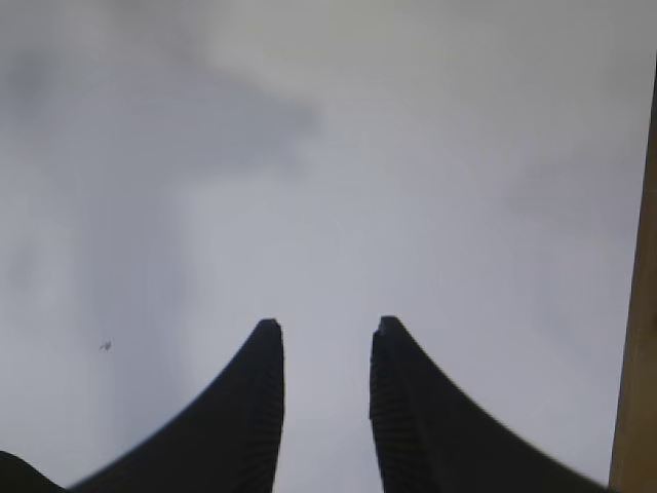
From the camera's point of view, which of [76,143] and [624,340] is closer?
[76,143]

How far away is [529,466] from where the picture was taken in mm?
64

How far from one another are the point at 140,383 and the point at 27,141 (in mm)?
173

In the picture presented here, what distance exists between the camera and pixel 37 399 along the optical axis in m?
0.33

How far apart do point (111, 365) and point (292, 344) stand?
119mm

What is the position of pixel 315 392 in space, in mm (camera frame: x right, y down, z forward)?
(-11, 117, 357)

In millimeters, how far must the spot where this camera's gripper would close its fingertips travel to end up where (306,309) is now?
239

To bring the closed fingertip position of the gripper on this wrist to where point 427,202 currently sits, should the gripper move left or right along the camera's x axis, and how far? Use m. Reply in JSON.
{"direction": "right", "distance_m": 0.073}

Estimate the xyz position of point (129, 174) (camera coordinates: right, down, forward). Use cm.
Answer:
(-13.4, -3.5, 33.7)

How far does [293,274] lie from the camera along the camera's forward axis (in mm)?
356

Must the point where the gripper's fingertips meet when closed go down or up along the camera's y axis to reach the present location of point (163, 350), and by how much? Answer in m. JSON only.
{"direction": "down", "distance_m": 0.057}

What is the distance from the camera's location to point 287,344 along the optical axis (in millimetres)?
354

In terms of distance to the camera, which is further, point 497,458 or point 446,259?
point 446,259

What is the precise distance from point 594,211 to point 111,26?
380 millimetres

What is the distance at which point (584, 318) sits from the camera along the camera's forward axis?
1.305 ft

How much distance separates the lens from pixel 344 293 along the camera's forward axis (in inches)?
14.27

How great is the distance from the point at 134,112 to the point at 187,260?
0.10 metres

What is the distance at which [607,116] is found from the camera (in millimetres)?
405

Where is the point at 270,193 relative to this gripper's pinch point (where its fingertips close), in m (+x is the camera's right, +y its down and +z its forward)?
(-0.041, -0.049, 0.233)

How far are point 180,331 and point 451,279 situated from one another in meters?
0.20

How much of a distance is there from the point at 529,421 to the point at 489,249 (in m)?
0.14

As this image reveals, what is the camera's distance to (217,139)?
0.35 m

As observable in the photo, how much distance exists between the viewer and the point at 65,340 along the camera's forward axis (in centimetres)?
32.8

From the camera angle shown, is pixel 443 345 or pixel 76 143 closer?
pixel 76 143

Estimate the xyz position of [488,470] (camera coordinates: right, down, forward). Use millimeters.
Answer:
(19, 30, 63)

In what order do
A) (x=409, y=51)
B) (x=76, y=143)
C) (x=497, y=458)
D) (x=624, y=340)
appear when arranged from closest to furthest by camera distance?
(x=497, y=458) → (x=76, y=143) → (x=409, y=51) → (x=624, y=340)

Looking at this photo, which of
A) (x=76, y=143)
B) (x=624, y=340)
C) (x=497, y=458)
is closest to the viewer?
(x=497, y=458)
